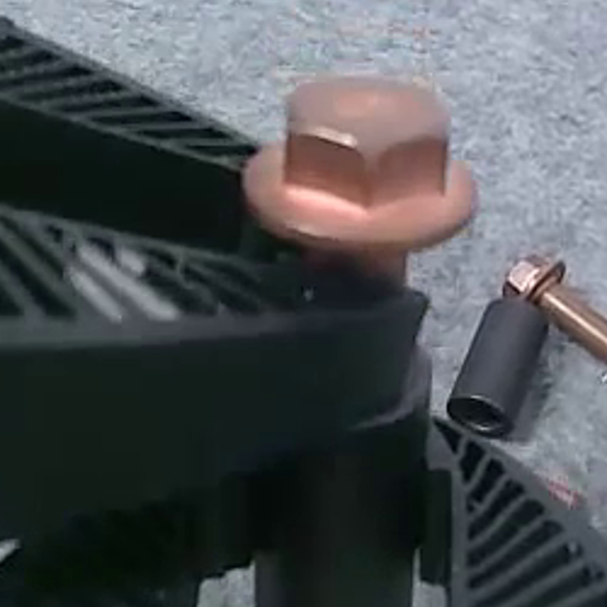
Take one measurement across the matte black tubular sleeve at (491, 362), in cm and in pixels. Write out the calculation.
True size ≈ 1.8 cm
Opposite edges: (466, 353), (532, 379)
Size in pixels = √((532 − 466)² + (379 − 353)²) = 71 px
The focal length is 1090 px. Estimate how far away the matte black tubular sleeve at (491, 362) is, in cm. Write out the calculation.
Depth = focal length × true size / size in pixels = 1090 × 1.8 / 71 = 27.6 cm
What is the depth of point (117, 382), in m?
0.079
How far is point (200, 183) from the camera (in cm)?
10.9
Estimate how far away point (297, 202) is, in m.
0.093
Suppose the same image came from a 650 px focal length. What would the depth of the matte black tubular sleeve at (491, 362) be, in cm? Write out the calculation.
Depth = focal length × true size / size in pixels = 650 × 1.8 / 71 = 16.5 cm
